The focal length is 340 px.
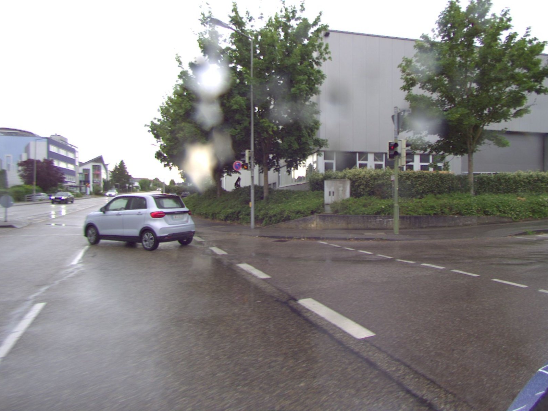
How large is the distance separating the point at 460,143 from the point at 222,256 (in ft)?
36.4

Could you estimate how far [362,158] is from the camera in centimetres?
2674

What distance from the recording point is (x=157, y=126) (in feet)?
100

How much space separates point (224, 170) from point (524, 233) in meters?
20.1

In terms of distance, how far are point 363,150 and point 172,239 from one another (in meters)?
17.3

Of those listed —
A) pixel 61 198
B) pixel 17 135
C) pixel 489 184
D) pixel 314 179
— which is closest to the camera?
pixel 489 184

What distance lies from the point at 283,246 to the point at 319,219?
13.1ft

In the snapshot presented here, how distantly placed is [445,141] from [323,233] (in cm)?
629

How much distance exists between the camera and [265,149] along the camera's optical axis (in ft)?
57.6

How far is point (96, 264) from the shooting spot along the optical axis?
737 centimetres

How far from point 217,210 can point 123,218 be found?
32.1ft

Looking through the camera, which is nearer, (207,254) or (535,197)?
(207,254)

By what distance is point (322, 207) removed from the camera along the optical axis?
1477 cm

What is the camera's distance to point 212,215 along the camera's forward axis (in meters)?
20.7

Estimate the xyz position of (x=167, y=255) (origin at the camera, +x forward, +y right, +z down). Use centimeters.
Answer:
(862, -269, 121)

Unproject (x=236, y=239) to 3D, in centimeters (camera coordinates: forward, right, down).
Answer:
(1179, -129, 115)

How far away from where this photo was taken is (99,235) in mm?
10308

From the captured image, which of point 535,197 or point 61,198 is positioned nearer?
point 535,197

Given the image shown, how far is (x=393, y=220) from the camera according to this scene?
12.5 m

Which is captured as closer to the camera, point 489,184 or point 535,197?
point 535,197

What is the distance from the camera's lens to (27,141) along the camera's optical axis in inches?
2980

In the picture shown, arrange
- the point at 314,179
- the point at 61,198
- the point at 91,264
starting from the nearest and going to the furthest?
the point at 91,264 < the point at 314,179 < the point at 61,198

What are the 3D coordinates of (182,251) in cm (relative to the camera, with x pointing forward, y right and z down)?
(925, -247, 121)
